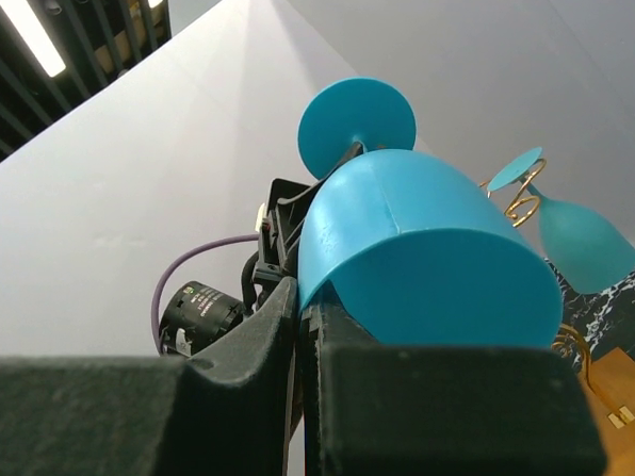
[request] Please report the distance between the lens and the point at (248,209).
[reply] 87.3 cm.
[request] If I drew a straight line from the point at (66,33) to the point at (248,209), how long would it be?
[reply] Somewhere around 215.2 cm.
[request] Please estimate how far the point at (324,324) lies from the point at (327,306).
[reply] It comes to 1.4 cm.
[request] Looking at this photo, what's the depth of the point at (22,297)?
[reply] I'd say 76.3 cm.
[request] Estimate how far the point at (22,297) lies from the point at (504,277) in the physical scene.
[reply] They're about 86.6 cm apart.
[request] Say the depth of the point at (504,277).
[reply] Its depth is about 14.4 cm.
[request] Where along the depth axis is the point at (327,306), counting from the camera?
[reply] Close to 10.9 cm.
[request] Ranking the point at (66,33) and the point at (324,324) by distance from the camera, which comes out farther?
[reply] The point at (66,33) is farther.
